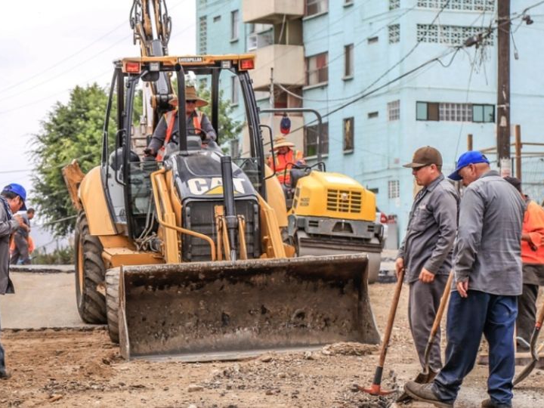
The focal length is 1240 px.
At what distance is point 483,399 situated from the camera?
916 centimetres

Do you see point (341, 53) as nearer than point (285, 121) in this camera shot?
No

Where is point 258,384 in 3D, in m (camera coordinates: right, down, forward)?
(-0.11, 1.45, 9.97)

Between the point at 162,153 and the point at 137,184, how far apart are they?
46 cm

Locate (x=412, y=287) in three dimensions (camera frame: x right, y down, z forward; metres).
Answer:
(1.09, 0.65, 9.67)

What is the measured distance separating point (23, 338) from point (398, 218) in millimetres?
29607

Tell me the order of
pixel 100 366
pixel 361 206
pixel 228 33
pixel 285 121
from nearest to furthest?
1. pixel 100 366
2. pixel 285 121
3. pixel 361 206
4. pixel 228 33

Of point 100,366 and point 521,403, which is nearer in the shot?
point 521,403

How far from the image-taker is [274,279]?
12.1 meters

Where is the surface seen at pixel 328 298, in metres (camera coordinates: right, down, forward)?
(0.55, 0.93, 12.21)

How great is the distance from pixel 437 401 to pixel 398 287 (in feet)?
3.35

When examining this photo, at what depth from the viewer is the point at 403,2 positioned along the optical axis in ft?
138

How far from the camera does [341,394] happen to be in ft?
31.0

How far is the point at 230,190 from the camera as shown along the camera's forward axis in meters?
12.8

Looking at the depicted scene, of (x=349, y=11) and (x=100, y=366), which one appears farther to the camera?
(x=349, y=11)

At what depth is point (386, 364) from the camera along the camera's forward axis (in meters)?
11.1

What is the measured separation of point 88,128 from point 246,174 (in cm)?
3339

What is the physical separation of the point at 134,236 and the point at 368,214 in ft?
21.2

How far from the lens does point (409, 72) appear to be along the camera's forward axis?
40.1 m

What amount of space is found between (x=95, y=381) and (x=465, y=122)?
3401 centimetres

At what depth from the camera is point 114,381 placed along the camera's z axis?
33.8 feet

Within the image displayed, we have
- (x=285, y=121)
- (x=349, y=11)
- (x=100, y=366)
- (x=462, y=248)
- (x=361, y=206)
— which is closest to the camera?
(x=462, y=248)

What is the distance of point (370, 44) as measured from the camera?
4371 cm
